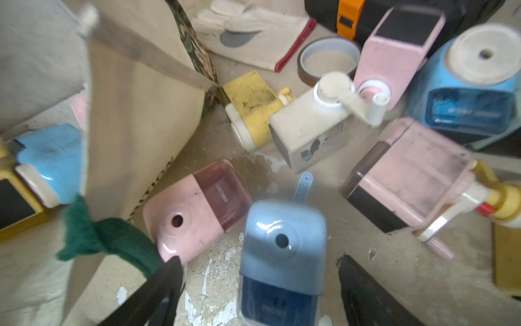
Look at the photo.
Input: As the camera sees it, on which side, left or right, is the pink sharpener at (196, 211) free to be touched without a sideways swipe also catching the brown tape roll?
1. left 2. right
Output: 1
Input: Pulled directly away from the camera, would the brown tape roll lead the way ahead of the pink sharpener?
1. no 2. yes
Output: 2
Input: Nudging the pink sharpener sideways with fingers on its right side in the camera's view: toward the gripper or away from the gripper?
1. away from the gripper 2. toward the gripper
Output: 1
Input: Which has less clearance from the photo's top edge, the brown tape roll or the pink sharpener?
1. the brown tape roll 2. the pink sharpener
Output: 1
